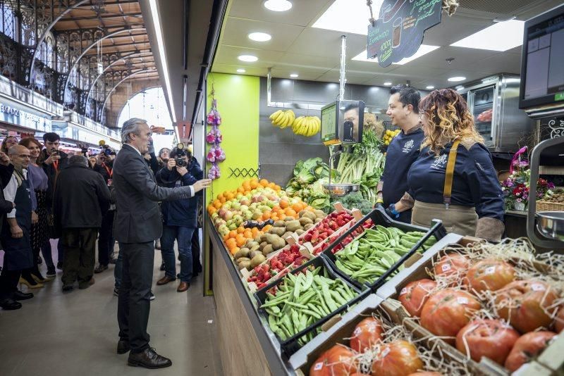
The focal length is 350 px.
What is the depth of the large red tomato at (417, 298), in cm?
110.1
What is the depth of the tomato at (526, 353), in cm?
71.2
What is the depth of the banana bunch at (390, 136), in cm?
544.9
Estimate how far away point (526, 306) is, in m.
0.798
